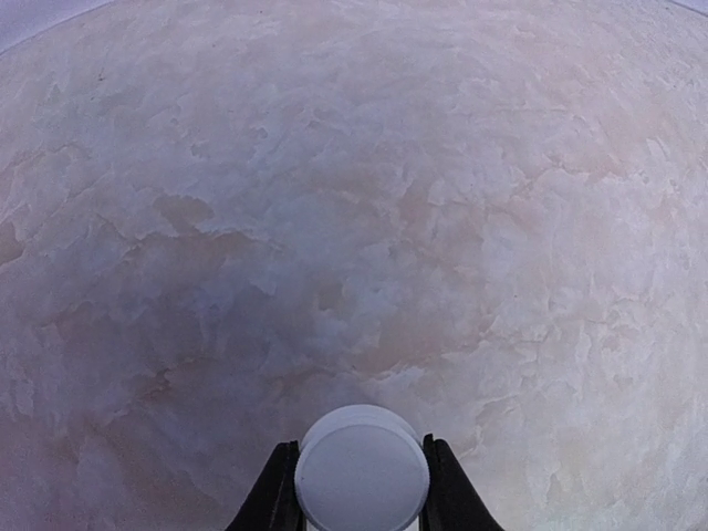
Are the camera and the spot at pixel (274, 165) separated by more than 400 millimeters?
no
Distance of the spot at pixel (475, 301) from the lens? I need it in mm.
Its depth is about 148 millimeters.
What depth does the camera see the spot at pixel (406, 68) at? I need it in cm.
It's 18.5 centimeters away.
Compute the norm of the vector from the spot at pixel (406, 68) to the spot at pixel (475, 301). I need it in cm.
About 12.5 centimeters, straight-line.
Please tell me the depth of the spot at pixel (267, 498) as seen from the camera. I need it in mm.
Close to 67 millimeters.
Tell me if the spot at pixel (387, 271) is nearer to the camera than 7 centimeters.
no
